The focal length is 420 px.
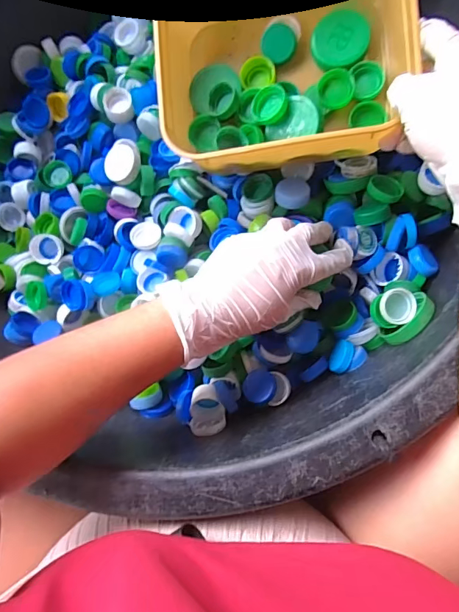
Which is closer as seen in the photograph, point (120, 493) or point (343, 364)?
point (120, 493)

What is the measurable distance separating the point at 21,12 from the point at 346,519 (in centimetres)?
66.6

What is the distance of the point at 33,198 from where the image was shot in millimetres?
480

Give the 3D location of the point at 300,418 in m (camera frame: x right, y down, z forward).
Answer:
(0.058, 0.091, 0.342)

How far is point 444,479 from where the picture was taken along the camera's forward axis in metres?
0.300

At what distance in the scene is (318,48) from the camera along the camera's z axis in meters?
0.368

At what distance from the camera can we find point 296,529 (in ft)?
1.031

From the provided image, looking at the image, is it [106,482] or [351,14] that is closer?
[106,482]

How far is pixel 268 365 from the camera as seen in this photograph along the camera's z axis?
1.304 feet

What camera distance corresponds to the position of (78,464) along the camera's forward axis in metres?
0.311

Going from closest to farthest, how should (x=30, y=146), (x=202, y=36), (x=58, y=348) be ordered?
1. (x=58, y=348)
2. (x=202, y=36)
3. (x=30, y=146)

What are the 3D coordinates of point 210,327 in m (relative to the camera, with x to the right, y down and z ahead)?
(-0.014, 0.016, 0.310)

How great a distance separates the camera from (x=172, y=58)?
1.200 ft

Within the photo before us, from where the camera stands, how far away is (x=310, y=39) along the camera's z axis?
37.2cm

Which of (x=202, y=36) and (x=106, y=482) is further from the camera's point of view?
(x=202, y=36)

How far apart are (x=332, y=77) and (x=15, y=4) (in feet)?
1.347

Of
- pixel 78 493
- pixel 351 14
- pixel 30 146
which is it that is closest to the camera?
pixel 78 493

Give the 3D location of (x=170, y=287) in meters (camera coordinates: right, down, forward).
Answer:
(-0.045, -0.014, 0.321)

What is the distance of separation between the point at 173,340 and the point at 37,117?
1.224 feet

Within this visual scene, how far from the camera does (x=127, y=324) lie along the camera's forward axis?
293 millimetres

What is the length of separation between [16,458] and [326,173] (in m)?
0.346

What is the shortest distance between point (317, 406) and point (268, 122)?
245mm

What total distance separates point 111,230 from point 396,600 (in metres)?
0.397
